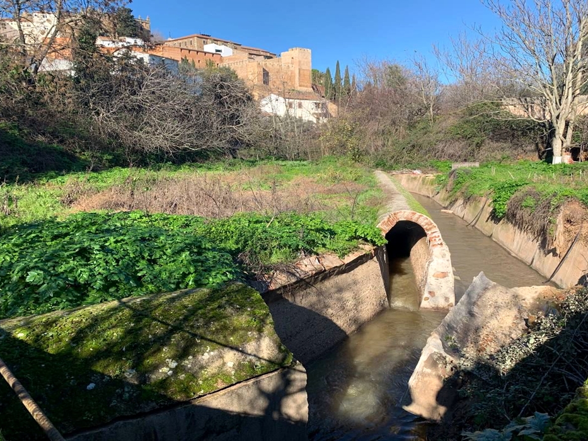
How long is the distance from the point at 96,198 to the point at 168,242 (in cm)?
617

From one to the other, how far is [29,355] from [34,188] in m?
11.0

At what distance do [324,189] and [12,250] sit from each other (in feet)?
37.6

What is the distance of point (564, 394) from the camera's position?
144 inches

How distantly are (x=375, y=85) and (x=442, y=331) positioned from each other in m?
38.8

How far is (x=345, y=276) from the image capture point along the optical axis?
7.70m

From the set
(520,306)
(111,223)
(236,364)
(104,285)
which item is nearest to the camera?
(236,364)

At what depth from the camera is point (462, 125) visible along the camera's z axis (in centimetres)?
3119

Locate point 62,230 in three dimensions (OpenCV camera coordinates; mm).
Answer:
(-3410, 143, 6516)

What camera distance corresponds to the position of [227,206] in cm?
1074

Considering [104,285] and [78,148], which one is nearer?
[104,285]

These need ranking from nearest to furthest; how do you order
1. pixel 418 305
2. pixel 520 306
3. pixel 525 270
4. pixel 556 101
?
1. pixel 520 306
2. pixel 418 305
3. pixel 525 270
4. pixel 556 101

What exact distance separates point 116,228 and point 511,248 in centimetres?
1153

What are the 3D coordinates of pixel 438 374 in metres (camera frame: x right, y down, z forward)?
(1.72, 1.83, 5.12)

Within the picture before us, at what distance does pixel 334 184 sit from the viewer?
16988 mm

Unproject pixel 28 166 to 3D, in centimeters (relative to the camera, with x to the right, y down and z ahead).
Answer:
(-929, -189, 1555)

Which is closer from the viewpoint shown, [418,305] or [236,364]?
[236,364]

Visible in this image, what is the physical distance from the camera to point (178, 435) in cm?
328

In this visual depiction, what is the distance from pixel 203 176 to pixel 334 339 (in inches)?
379

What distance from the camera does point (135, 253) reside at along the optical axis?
555 centimetres

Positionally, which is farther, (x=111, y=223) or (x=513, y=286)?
(x=513, y=286)

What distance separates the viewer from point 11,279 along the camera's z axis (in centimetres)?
468

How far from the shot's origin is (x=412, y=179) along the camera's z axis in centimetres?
2809
